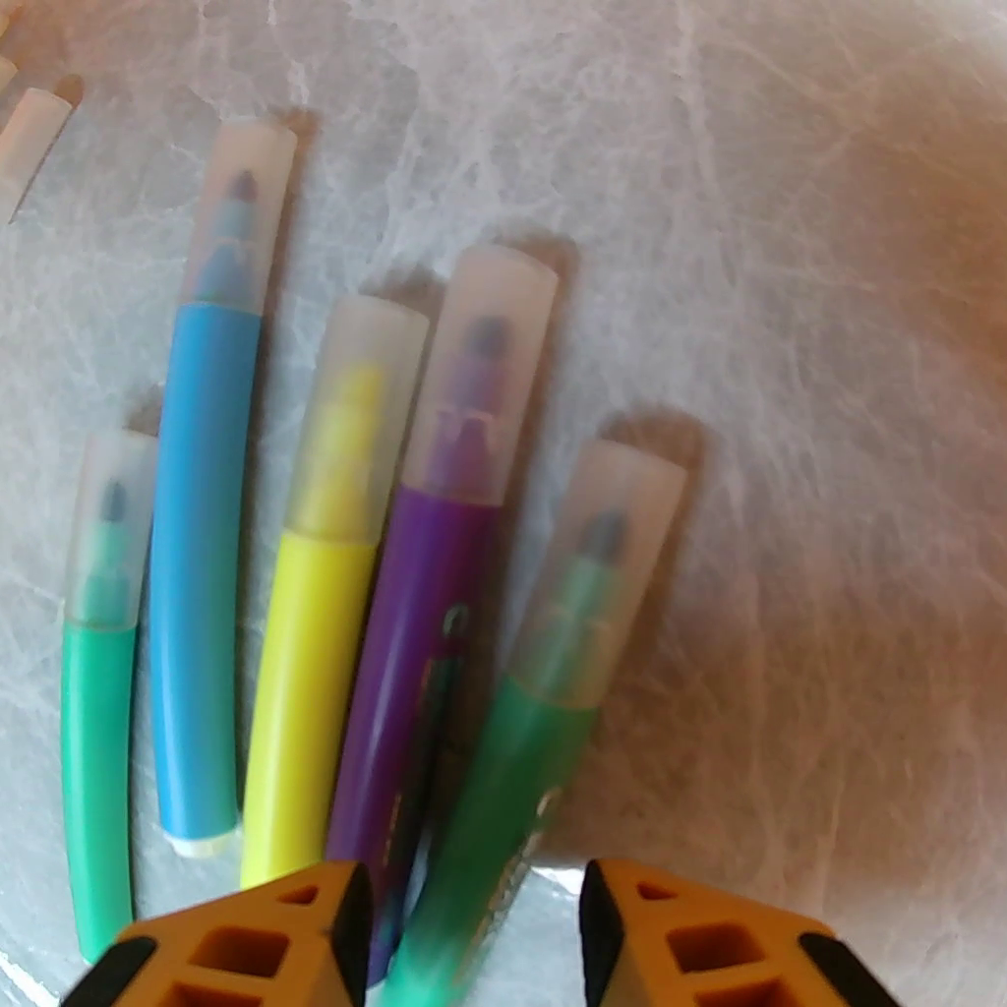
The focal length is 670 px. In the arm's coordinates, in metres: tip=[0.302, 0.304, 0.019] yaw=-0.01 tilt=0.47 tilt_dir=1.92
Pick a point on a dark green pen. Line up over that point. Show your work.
Dark green pen: pixel (529, 748)
Where the gripper would land: (477, 852)
Gap right in the image ~ 0.007 m
Gap up in the image ~ 0.018 m
Image right, in the arm's axes = (cos(yaw), sin(yaw)) = (cos(-0.01), sin(-0.01)) = (1.000, -0.010)
Image up, in the arm's axes = (-sin(yaw), cos(yaw)) = (0.010, 1.000)
Move = gap right * image right + gap up * image up = 0.007 * (1.000, -0.010) + 0.018 * (0.010, 1.000) = (0.007, 0.018) m
Goal = tip + move = (0.302, 0.304) + (0.007, 0.018) = (0.309, 0.322) m
Distance to move = sqrt(0.007**2 + 0.018**2) = 0.019 m
Lined up already (within 0.02 m)? 0.019 < 0.02, so yes
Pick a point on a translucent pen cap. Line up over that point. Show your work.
Translucent pen cap: pixel (492, 363)
Where the gripper would land: (477, 852)
Gap right in the image ~ 0.001 m
Gap up in the image ~ 0.075 m
Image right, in the arm's axes = (cos(yaw), sin(yaw)) = (cos(-0.01), sin(-0.01)) = (1.000, -0.010)
Image up, in the arm's axes = (-sin(yaw), cos(yaw)) = (0.010, 1.000)
Move = gap right * image right + gap up * image up = 0.001 * (1.000, -0.010) + 0.075 * (0.010, 1.000) = (0.002, 0.075) m
Goal = tip + move = (0.302, 0.304) + (0.002, 0.075) = (0.304, 0.379) m
Distance to move = sqrt(0.002**2 + 0.075**2) = 0.075 m
Lined up already (within 0.02 m)? 0.075 >= 0.02, so no
